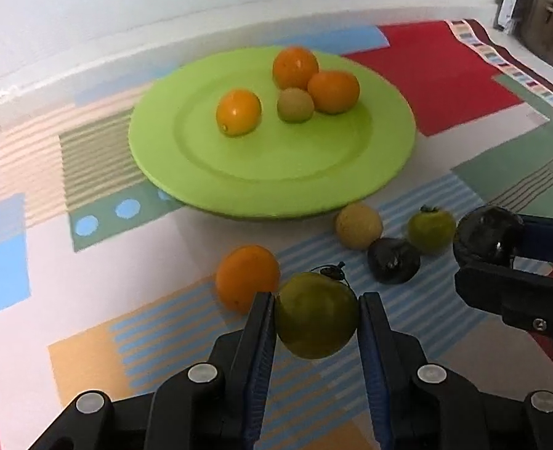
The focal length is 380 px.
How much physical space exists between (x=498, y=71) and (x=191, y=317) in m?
0.44

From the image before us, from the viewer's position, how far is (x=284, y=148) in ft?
0.88

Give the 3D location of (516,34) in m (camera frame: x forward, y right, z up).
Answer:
(0.483, 0.398, 0.321)

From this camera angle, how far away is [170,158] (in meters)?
0.25

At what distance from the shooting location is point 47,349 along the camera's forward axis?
0.17m

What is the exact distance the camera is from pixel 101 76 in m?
0.30

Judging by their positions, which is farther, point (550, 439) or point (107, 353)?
point (107, 353)

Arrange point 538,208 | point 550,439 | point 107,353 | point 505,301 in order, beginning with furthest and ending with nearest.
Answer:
point 538,208 → point 107,353 → point 505,301 → point 550,439

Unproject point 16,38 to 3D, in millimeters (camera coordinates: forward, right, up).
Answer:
(242, -233, 155)

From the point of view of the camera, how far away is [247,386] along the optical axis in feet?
0.27

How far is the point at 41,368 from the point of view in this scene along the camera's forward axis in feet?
0.54

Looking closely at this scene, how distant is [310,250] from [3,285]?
7.90 inches

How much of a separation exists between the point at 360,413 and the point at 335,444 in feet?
0.06

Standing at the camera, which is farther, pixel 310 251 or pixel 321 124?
pixel 321 124

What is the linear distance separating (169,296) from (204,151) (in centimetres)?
11.2

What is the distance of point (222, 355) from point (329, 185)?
0.15m

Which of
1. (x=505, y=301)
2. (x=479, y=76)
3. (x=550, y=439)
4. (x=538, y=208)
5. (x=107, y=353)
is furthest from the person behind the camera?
(x=479, y=76)

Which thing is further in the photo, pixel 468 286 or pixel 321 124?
pixel 321 124

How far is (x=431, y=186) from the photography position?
250 mm

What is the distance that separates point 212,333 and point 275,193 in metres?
0.09

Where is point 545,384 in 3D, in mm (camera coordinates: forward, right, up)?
(153, 143, -90)

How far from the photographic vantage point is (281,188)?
0.23 m

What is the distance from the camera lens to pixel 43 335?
0.18 m
